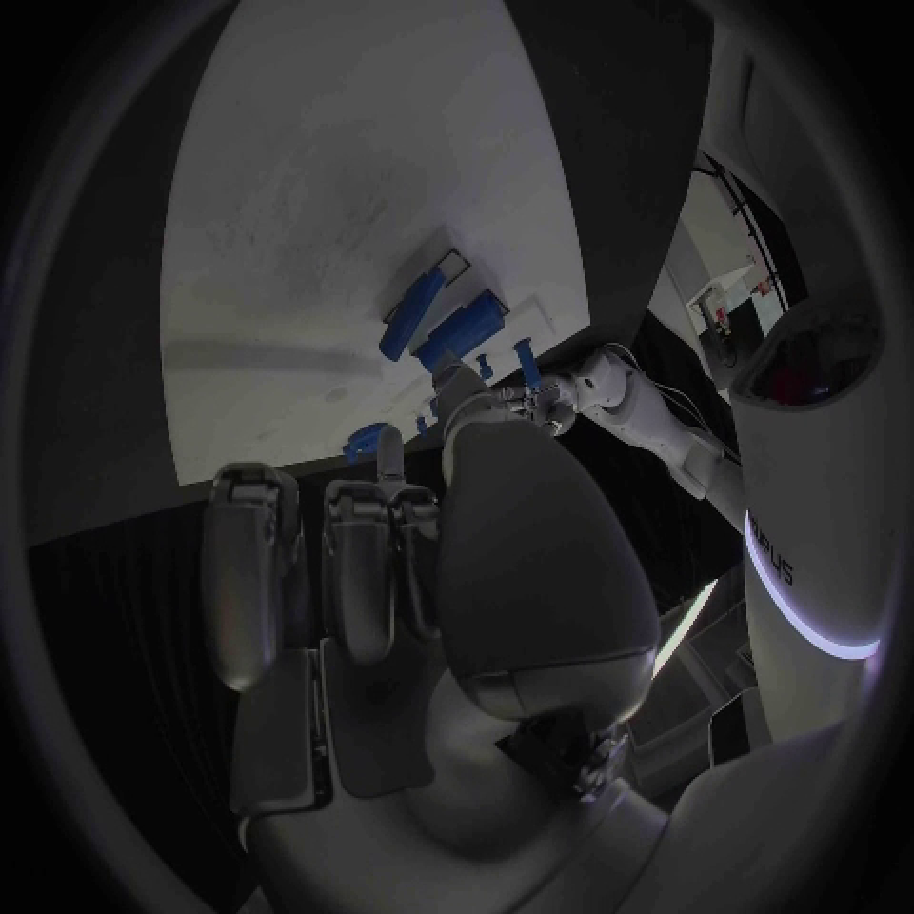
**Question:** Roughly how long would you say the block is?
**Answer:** Around 6.0 centimetres.

